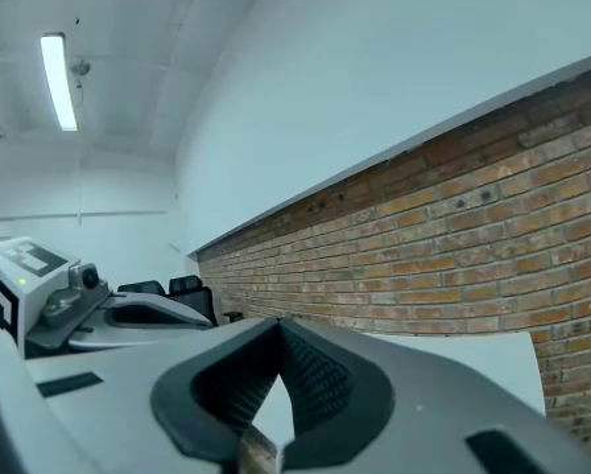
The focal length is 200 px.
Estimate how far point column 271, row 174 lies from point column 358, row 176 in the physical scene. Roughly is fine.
0.5 metres

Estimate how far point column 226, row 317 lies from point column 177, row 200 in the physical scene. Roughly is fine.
2.1 metres

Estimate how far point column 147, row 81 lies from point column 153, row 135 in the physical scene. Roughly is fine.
1.0 metres

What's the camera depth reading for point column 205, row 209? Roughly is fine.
1.9 metres

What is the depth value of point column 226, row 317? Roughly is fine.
1.8 metres

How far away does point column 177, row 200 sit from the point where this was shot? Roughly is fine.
2.8 metres

